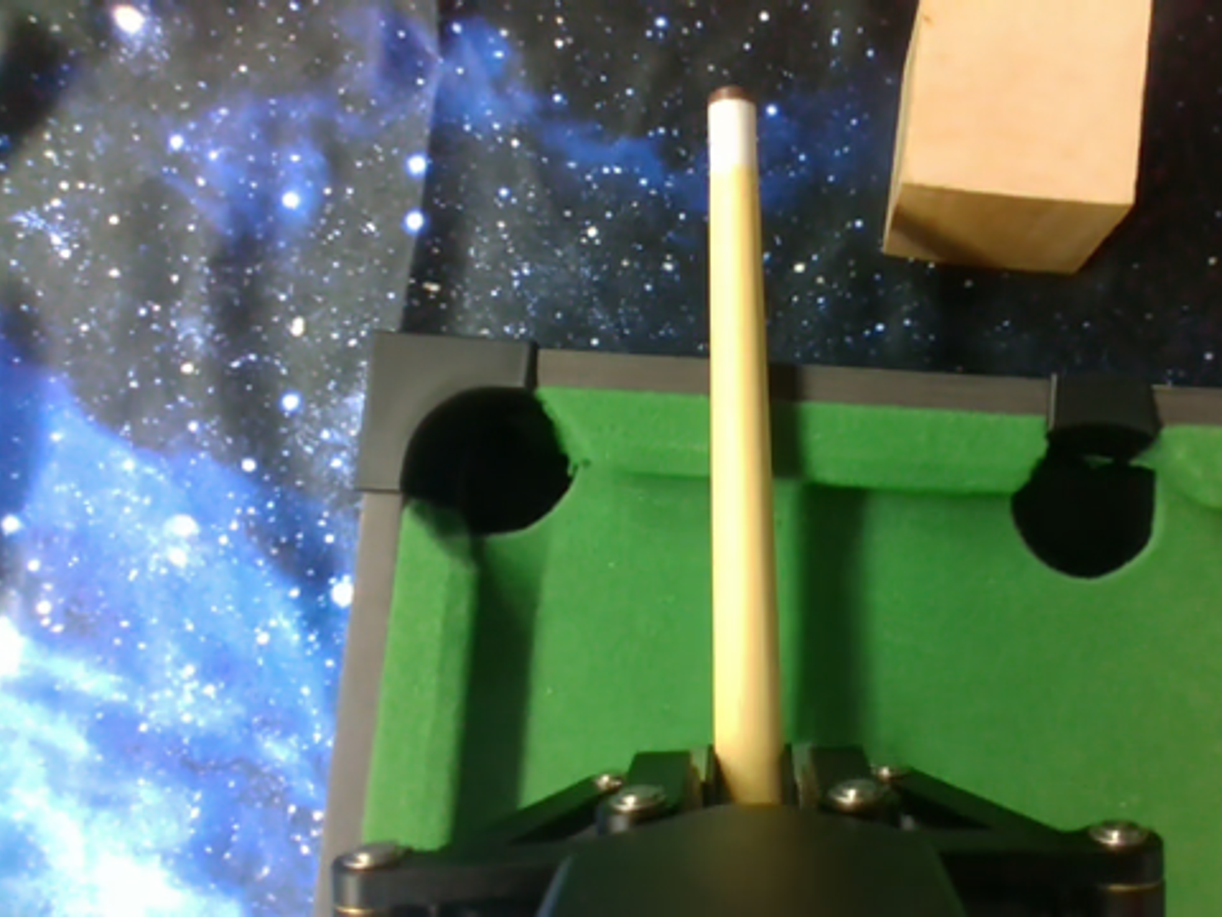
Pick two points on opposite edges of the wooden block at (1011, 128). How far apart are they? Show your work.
True size ~ 5.9 cm
Endpoints: (898, 118), (1139, 140)
Size in pixels = sqrt((1139 - 898)**2 + (140 - 118)**2) = 242 px
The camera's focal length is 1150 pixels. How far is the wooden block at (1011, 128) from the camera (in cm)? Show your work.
Depth = focal length * true size / size in pixels = 1150 * 5.9 / 242 = 28.0 cm
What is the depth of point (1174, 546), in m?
0.28
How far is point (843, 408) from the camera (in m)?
0.26
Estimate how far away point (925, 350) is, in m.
0.34
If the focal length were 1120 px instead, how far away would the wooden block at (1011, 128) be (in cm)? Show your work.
Depth = focal length * true size / size in pixels = 1120 * 5.9 / 242 = 27.3 cm
